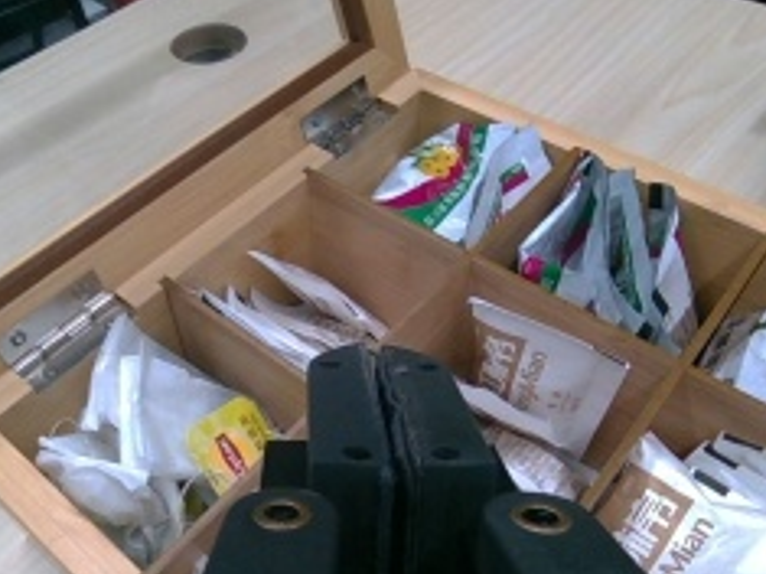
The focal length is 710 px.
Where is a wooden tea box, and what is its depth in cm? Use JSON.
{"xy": [148, 167], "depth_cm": 23.2}
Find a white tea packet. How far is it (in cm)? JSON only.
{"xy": [536, 366], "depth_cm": 22.2}
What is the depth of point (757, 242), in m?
0.230
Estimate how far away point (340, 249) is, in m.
0.268
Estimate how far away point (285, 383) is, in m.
0.211
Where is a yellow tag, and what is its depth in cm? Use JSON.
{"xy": [229, 438], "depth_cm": 20.8}
